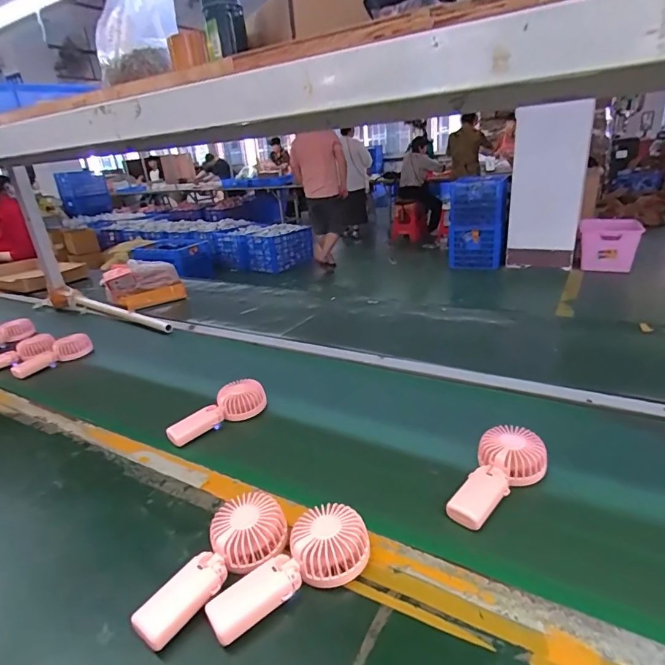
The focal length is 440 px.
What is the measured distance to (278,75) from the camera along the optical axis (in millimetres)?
369

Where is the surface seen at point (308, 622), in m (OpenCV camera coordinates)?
(-0.024, 0.294, 0.442)

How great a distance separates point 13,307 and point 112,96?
1332mm

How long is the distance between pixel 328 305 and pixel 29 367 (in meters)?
0.774

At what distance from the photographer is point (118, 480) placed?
0.658 metres

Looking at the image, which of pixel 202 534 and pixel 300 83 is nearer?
pixel 300 83

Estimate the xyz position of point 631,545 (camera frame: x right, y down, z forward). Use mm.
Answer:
(345, 246, 503)

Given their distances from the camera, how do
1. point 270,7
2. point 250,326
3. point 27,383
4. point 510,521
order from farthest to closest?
point 250,326 > point 27,383 > point 510,521 > point 270,7

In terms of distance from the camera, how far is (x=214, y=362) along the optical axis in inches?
40.08

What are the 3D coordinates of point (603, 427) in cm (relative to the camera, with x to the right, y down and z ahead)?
(43.3, 15.1, 69.5)

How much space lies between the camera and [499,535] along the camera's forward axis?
520mm

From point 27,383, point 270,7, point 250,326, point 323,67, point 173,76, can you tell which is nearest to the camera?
point 323,67

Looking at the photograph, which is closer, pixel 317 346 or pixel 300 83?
pixel 300 83

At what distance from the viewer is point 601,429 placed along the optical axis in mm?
692

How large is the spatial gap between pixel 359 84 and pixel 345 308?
921 millimetres

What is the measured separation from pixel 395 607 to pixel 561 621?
15.9 centimetres

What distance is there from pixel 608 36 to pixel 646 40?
0.020 m

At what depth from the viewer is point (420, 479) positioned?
1.992 ft

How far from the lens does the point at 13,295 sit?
157.7cm

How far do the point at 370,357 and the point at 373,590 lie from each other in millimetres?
546

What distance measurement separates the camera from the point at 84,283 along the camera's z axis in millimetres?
1658

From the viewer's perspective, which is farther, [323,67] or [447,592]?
[447,592]

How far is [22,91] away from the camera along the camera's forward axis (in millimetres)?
672
